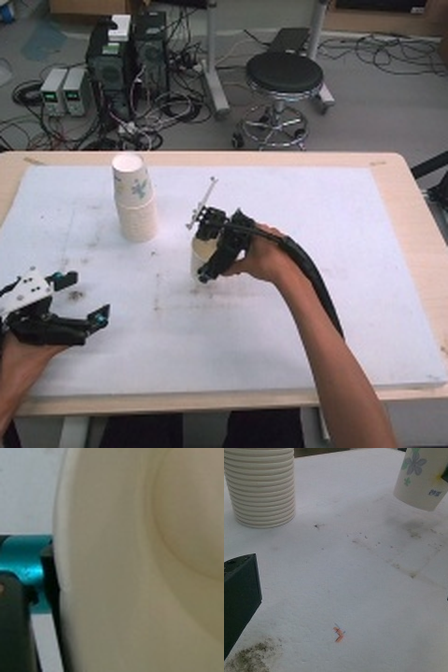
- Report the point-to-point distance between the spot at (49,468) and the spot at (14,466). [millimeters] A rough figure will do. Number only.
= 13
- which one closer to camera, the spot at (163,495) or the spot at (14,466)?
= spot at (163,495)
- Which is at less depth: the spot at (178,547) or the spot at (3,632)?
= spot at (3,632)
- Compute the depth of the spot at (209,462) in camera coordinates. [millimeters] A rough figure will do. Number only.
= 114
- Estimate the camera's range to the spot at (49,468). [millimeters] A rough figure will do. Number only.
= 173
